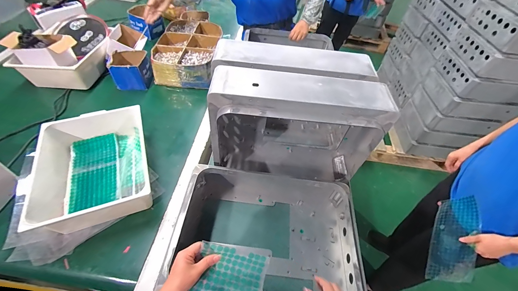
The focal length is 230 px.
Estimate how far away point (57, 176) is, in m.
0.65
